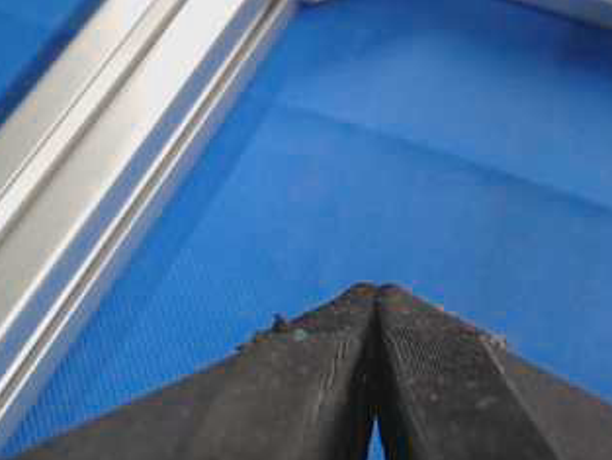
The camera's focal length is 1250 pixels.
### Compared with pixel <10, 365>, is pixel <239, 214> closer to the camera? Answer yes or no.
No.

### depth from camera for pixel <577, 359>
Report lengths in inches.
10.1 inches.

### Estimate the distance from the camera to pixel <534, 292>. Report lengths in inches.
10.5 inches.

### Can you tell me which is farther away, pixel <249, 194> or pixel <38, 304>?
Pixel <249, 194>.

### does pixel <174, 271> sit further than 7.8 inches away from the lens
Answer yes or no.
Yes.

### Q: distance between pixel <38, 304> and pixel <249, 194>? Report lengths in inches.
2.4 inches.

